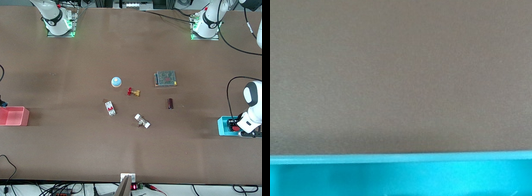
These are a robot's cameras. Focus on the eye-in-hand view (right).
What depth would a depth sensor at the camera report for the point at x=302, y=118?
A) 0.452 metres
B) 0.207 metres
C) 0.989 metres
B) 0.207 metres
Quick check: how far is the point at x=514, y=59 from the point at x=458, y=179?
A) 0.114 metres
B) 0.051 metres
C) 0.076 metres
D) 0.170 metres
C) 0.076 metres
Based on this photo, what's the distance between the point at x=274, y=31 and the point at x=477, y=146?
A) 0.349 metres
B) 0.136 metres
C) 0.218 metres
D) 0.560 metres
B) 0.136 metres
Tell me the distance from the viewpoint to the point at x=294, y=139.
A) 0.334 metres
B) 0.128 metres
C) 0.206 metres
C) 0.206 metres
